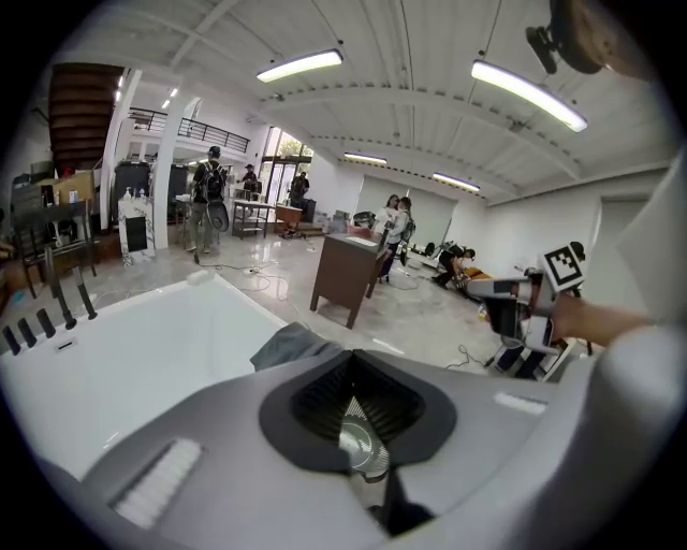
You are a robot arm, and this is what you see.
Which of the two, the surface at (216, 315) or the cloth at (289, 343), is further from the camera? the surface at (216, 315)
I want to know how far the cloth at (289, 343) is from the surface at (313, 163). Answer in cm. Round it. 624 cm
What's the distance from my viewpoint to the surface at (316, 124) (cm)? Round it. 284 cm
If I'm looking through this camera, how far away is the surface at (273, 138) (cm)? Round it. 481 cm
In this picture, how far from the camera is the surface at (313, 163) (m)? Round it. 5.05 m
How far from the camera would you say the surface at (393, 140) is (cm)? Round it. 287 cm
